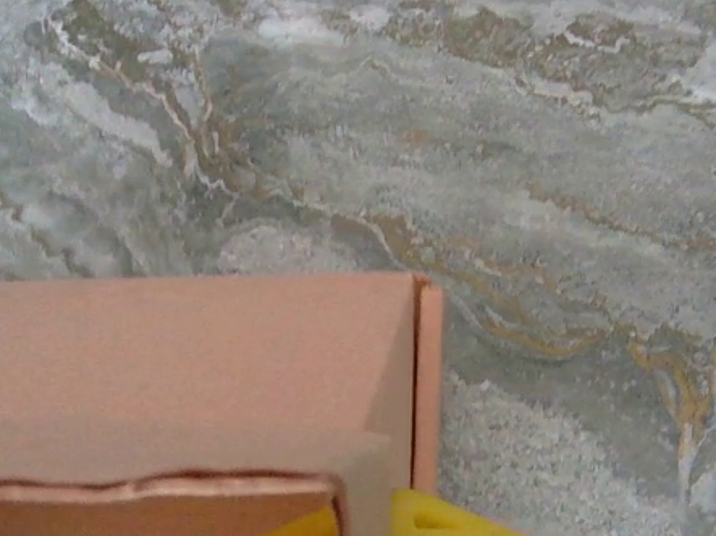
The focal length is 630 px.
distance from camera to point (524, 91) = 23.7 cm
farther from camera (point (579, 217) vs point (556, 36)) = point (556, 36)
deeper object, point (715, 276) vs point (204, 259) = point (204, 259)
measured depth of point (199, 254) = 22.9 cm
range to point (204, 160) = 24.8 cm
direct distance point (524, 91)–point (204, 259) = 13.4 cm
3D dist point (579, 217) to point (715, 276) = 4.6 cm
